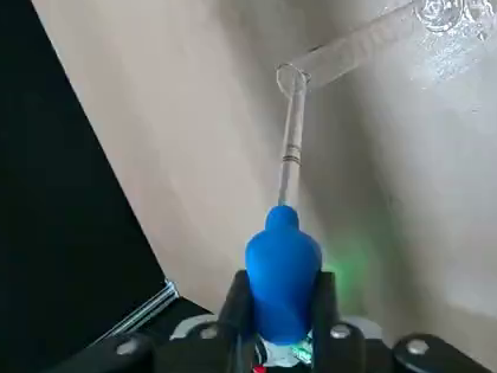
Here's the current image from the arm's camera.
Query: How far from the tips of my gripper is the pipette located at column 284, row 249? Tell me briefly.
Result: About 0.024 metres from the pipette located at column 284, row 249.
